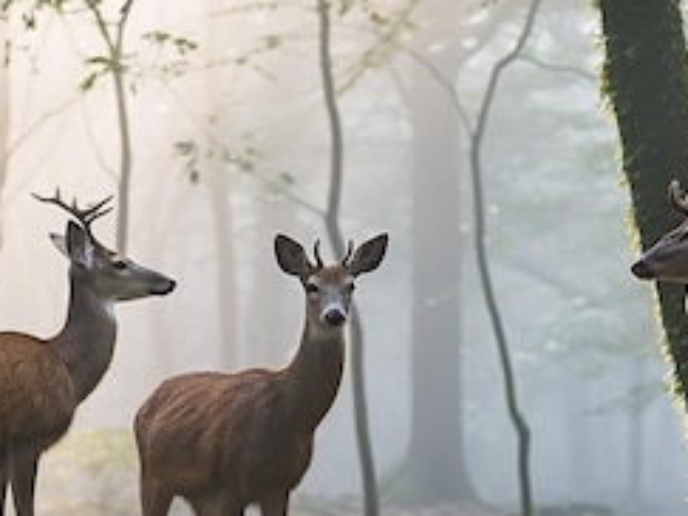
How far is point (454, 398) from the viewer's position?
35.2 m

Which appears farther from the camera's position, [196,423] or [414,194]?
[414,194]

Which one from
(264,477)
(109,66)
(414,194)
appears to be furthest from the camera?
(414,194)

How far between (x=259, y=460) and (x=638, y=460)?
42.0 metres

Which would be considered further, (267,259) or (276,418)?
(267,259)

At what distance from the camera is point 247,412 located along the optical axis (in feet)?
37.2

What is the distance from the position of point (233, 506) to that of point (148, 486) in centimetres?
77

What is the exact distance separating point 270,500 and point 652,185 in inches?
122

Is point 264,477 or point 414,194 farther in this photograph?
point 414,194

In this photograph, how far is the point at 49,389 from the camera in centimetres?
1258

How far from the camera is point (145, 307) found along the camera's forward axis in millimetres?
68220

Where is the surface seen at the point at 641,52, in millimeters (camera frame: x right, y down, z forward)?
(1807, -1246, 10974)

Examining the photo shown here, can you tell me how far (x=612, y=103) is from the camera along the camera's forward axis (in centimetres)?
1122

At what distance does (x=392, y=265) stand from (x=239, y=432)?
4849 centimetres

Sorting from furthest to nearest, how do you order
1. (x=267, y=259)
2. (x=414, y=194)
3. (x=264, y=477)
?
1. (x=267, y=259)
2. (x=414, y=194)
3. (x=264, y=477)

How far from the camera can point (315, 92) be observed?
45643 millimetres

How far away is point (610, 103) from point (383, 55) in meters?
9.18

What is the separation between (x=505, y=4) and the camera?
112ft

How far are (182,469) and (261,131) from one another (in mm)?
31635

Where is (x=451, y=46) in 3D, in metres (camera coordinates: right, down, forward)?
(2.17, -4.24, 36.54)

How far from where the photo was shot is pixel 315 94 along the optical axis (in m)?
46.0

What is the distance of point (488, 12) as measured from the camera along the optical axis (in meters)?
34.6

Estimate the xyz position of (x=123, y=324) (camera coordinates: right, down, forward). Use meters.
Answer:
(-8.81, 2.67, 72.43)
